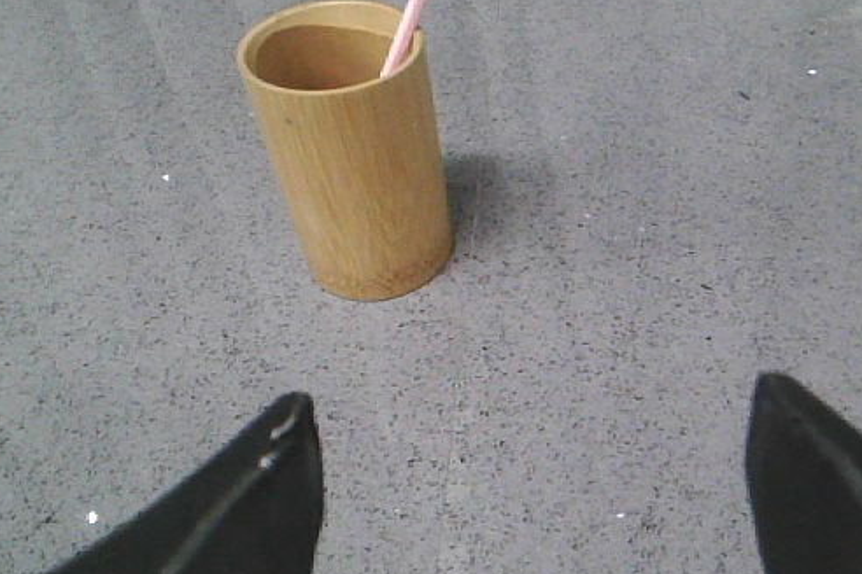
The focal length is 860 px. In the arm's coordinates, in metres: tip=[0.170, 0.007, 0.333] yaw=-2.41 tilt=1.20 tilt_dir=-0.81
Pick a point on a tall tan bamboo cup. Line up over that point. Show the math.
Tall tan bamboo cup: pixel (351, 135)
Going straight down, the gripper lands: below the picture
Offset right in the picture ≈ -0.088 m
Offset up in the picture ≈ 0.230 m
Picture right, in the arm's axes = (cos(yaw), sin(yaw)) = (cos(-2.41), sin(-2.41)) = (-0.744, -0.668)
Picture up, in the arm's axes = (-sin(yaw), cos(yaw)) = (0.668, -0.744)
Move = offset right * picture right + offset up * picture up = -0.088 * (-0.744, -0.668) + 0.230 * (0.668, -0.744) = (0.219, -0.112) m
New position = tip + move = (0.170, 0.007) + (0.219, -0.112) = (0.389, -0.105) m
Length of the move = sqrt(0.219^2 + (-0.112)^2) = 0.246 m
Already lined up (within 0.02 m)? 0.246 >= 0.02, so no
